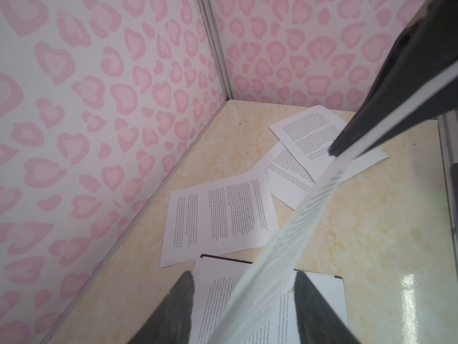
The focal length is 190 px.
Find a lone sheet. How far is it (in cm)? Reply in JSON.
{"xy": [218, 217], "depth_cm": 50.8}
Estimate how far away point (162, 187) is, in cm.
63.3
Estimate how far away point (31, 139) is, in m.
0.36
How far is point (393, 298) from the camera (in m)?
0.34
